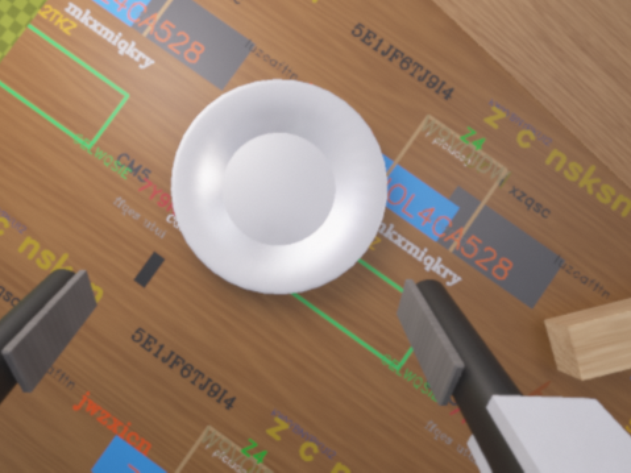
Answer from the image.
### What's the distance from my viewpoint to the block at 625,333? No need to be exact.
25 cm.

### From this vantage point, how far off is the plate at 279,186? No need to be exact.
24 cm.

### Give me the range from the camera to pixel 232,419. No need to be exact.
23 cm.

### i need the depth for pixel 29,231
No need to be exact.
22 cm.

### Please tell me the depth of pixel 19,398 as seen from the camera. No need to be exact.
21 cm.

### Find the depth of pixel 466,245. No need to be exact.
26 cm.

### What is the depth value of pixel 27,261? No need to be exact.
22 cm.

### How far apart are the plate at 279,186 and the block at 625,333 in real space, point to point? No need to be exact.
26 cm.

